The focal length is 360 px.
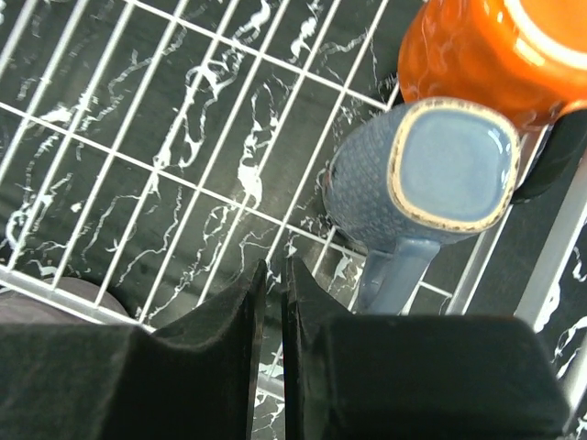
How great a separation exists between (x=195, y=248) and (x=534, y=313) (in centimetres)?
19.6

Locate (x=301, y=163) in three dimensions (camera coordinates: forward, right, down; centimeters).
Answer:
(25.0, 0.5, -4.1)

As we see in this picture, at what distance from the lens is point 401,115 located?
0.120 meters

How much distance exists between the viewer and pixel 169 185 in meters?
0.248

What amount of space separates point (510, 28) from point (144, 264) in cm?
23.7

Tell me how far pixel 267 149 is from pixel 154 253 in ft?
0.345

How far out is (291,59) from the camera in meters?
0.249

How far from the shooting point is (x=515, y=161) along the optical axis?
11.5cm

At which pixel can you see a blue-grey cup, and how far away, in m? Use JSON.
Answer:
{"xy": [448, 173], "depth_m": 0.116}

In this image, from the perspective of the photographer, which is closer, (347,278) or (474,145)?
(474,145)

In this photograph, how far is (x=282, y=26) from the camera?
0.250 metres

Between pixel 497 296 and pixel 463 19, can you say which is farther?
pixel 497 296

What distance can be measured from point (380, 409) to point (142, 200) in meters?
0.244

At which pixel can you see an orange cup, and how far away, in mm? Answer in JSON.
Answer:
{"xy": [486, 46], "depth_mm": 127}

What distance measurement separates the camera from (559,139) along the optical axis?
0.138 meters

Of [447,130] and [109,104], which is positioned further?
[109,104]

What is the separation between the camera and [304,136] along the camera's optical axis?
0.250 m

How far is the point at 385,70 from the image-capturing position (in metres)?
0.251

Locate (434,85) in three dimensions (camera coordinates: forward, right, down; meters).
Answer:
(0.168, 0.066, -0.065)
